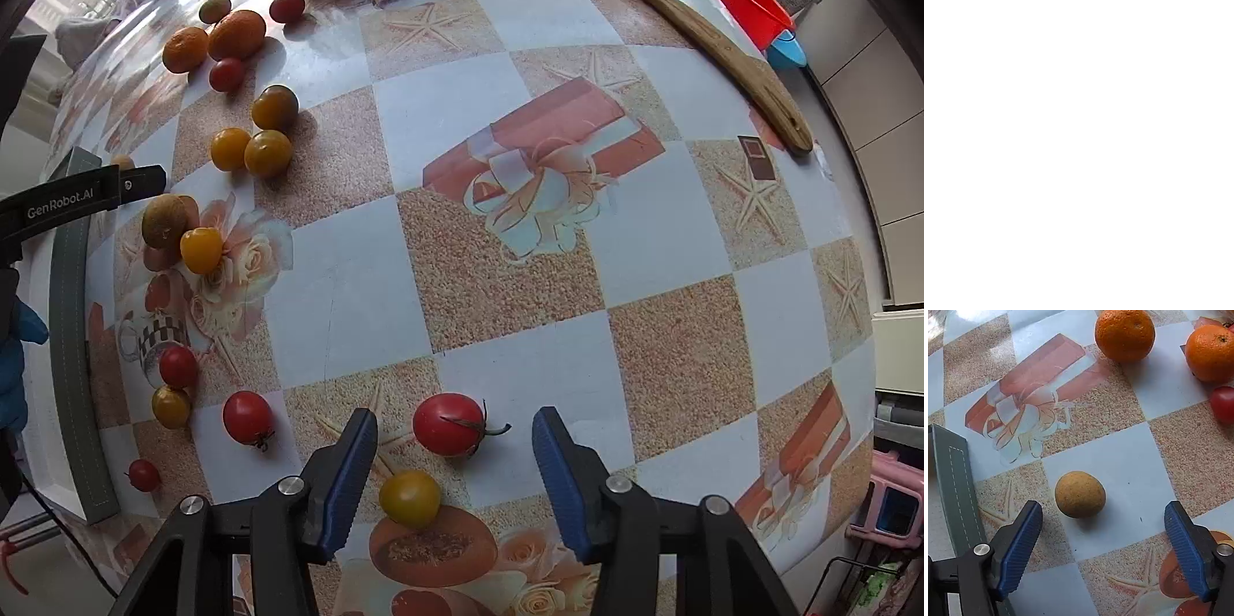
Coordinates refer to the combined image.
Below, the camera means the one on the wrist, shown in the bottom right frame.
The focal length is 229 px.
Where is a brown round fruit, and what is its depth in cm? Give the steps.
Pixel: (1080, 494)
Edges: (1054, 494), (1105, 494)
Size in pixels = 1105 - 1054 = 51 px
True size ~ 2.5 cm
Depth = focal length * true size / size in pixels = 229 * 2.5 / 51 = 11.2 cm
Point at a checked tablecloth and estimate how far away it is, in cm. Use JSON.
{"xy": [1130, 399], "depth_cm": 13.6}
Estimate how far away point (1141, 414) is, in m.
0.13
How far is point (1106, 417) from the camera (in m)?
0.13
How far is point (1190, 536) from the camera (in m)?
0.08
